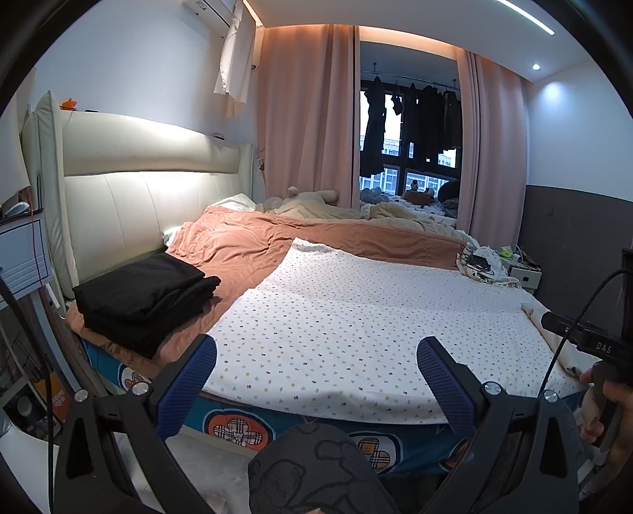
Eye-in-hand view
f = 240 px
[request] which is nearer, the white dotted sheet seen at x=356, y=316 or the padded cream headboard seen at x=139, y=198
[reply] white dotted sheet
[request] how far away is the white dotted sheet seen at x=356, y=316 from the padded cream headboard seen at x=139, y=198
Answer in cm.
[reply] 99.8
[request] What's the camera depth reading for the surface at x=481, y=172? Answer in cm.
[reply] 157.7
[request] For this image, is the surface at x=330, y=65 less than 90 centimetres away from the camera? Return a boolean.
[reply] False
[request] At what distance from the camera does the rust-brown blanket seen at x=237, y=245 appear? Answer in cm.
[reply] 105.4
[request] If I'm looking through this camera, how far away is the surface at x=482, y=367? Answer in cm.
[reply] 45.4
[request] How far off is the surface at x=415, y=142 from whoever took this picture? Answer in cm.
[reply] 219.0
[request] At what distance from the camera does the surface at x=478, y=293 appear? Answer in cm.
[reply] 87.0
